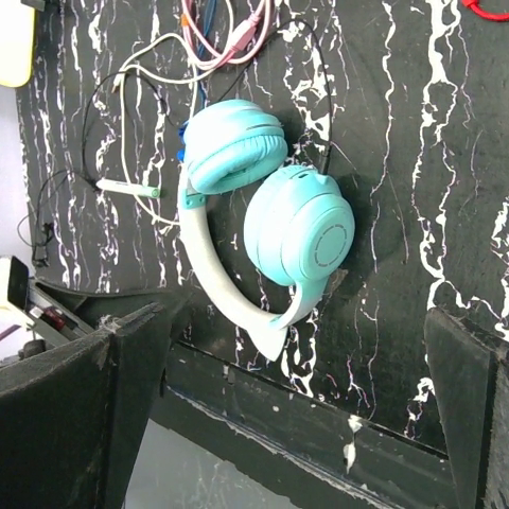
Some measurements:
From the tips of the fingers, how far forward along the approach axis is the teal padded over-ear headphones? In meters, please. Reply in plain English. Moving straight along its axis, the tool tip reaches the level of the teal padded over-ear headphones after 0.139 meters.
